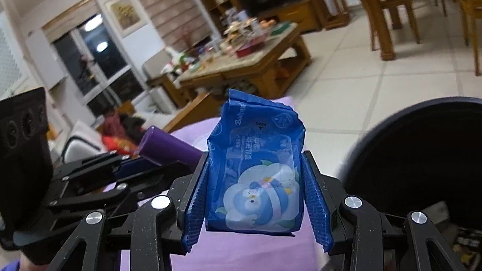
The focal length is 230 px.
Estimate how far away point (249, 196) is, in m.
0.102
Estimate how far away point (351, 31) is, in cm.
269.1
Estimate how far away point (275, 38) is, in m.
2.157
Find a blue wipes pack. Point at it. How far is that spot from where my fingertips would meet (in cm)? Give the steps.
Where the fingertips would meet: at (255, 168), depth ~ 12.9 cm
Blue wipes pack: at (255, 191), depth ~ 10.3 cm
Forward = object depth - fingertip depth = 10.3 - 12.9 = -2.6 cm
Right of the fingertips ~ 0.0 cm
Down from the fingertips ~ 0.5 cm
Total distance = sqrt(forward**2 + right**2 + down**2) = sqrt((-2.6)**2 + 0.0**2 + 0.5**2) = 2.6 cm
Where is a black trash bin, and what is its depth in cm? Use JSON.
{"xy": [439, 161], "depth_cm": 26.7}
